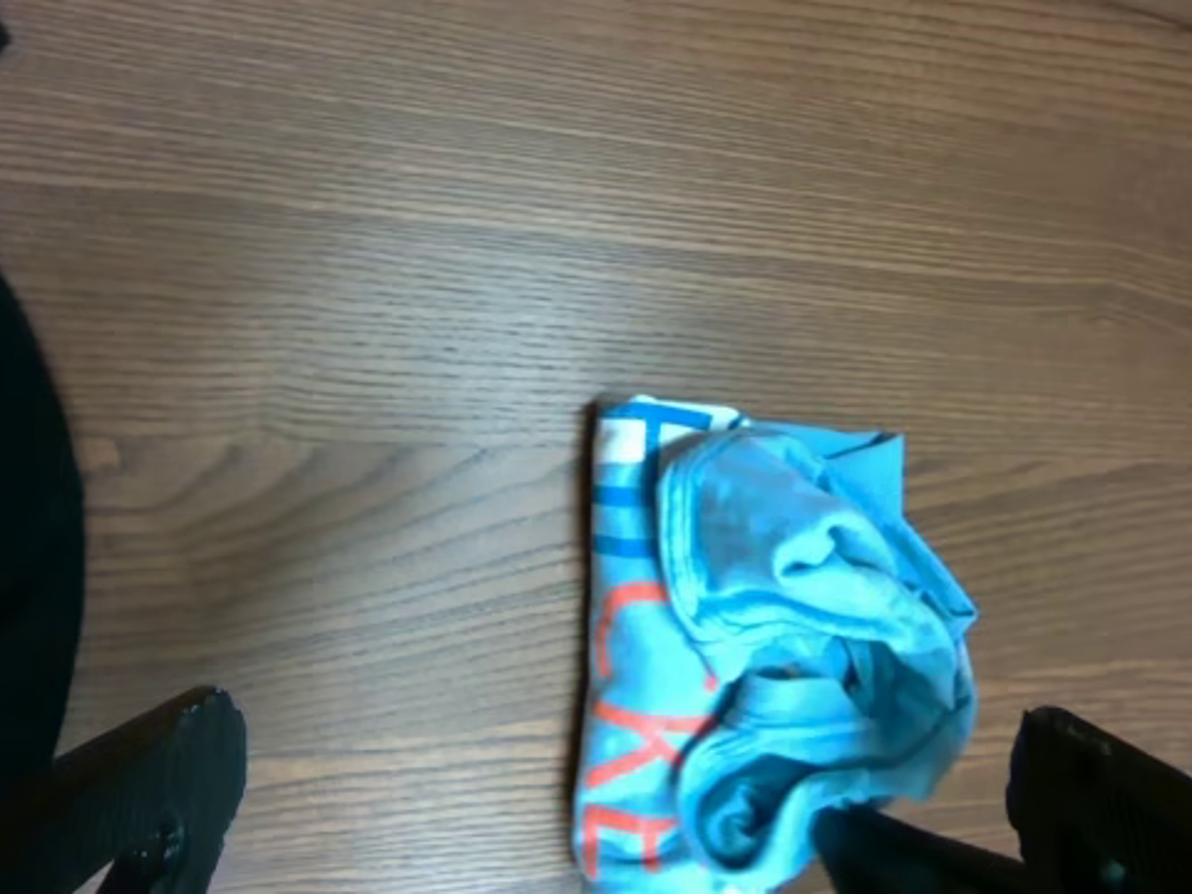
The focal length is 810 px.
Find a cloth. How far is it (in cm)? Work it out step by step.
Location: (783, 706)
Edges: (591, 642), (966, 662)
Span in pixels = √((966 − 591)² + (662 − 642)²) = 376 px
Real span ≈ 16.0 cm
Distance = focal length × real span ÷ span in pixels = 810 × 16.0 ÷ 376 = 34.5 cm
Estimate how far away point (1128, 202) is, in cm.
46.2
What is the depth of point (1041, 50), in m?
0.429
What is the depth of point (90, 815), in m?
0.070
